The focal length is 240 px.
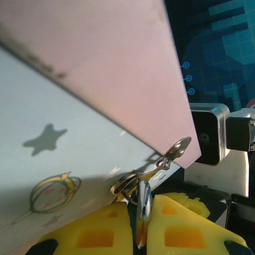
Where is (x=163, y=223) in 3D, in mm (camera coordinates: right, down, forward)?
(11, 29, 71)

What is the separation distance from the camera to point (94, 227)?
7.1 centimetres

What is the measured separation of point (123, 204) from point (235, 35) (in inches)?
25.47

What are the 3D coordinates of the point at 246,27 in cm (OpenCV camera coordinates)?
(30.8, -25.7, 59.4)

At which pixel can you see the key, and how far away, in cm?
(143,196), 7.3 cm

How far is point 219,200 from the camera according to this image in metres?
0.154

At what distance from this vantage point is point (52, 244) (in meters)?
0.062

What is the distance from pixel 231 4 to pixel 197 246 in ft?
2.281

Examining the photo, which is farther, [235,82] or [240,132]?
[235,82]

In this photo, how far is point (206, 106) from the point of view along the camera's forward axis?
0.174 meters

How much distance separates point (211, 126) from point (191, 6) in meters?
0.590

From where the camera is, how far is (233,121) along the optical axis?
162 mm

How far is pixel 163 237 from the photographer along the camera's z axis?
0.065 metres

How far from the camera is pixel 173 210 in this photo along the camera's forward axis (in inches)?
3.16

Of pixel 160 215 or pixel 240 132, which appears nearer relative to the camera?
pixel 160 215

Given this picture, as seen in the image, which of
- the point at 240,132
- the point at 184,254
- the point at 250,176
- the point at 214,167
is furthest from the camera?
the point at 250,176

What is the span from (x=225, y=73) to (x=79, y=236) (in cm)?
62.8

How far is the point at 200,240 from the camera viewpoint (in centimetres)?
6.4
